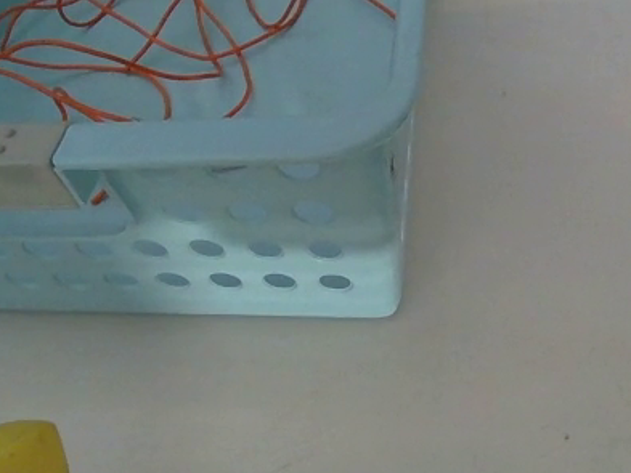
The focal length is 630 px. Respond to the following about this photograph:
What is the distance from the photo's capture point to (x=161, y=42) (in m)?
0.264

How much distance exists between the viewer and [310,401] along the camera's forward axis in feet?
0.548

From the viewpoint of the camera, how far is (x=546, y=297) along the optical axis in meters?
0.172

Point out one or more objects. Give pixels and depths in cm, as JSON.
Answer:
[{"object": "blue basket", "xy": [260, 140], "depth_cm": 11.0}]

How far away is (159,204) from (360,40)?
14.9cm

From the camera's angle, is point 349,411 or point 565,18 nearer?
point 349,411

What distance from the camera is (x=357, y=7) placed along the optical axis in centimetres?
26.6

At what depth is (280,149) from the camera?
109 millimetres

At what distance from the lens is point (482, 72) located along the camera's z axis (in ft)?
0.769

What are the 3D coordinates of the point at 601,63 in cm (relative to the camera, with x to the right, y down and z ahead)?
(10.7, -6.5, 22.7)

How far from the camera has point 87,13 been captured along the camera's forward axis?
297mm

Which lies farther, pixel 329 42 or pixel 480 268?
pixel 329 42

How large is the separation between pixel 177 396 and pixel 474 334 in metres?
0.083

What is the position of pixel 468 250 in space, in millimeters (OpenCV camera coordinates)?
(46, 4, 187)

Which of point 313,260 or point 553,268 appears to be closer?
point 313,260

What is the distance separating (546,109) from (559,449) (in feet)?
0.399

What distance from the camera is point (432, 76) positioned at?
239 mm

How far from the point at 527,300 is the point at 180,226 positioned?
9.6cm
